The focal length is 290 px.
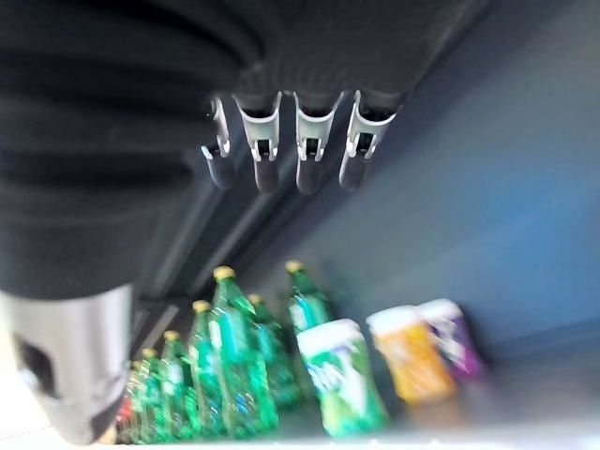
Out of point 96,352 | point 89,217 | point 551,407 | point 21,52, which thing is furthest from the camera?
point 551,407

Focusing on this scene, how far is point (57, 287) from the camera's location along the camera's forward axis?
76 millimetres

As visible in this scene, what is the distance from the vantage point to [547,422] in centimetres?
12.1

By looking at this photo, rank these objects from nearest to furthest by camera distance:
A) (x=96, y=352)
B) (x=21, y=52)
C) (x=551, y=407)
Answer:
(x=21, y=52), (x=96, y=352), (x=551, y=407)

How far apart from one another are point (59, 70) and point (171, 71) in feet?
0.053

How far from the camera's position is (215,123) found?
2.59 inches

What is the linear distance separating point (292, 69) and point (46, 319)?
84 millimetres

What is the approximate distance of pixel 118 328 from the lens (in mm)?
90

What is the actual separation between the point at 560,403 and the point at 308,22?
0.604ft

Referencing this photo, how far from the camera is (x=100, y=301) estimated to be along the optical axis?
3.09 inches

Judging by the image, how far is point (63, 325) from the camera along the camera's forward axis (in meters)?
0.076

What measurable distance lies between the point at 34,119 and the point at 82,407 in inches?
3.56

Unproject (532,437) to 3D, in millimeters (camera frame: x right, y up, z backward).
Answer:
(95, -77, -113)

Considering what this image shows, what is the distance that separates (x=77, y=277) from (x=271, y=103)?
0.100m

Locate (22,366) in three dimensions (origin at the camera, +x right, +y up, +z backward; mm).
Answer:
(-70, -34, -79)

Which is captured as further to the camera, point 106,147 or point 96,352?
point 96,352

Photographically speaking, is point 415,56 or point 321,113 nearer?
point 415,56

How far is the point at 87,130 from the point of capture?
1.97 inches

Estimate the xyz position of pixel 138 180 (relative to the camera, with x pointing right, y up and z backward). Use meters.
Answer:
(-0.031, 0.012, -0.062)

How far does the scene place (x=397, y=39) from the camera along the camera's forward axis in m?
0.060

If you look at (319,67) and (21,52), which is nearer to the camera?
(21,52)

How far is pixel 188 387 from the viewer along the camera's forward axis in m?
0.662

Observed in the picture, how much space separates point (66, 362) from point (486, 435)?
16.5 cm
